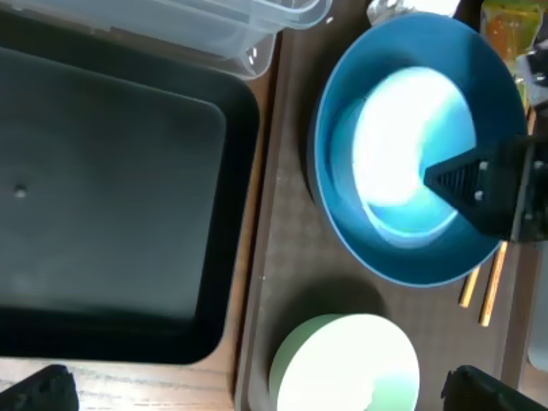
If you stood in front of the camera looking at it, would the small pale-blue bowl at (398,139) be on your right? no
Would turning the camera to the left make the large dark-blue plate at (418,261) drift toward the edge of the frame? yes
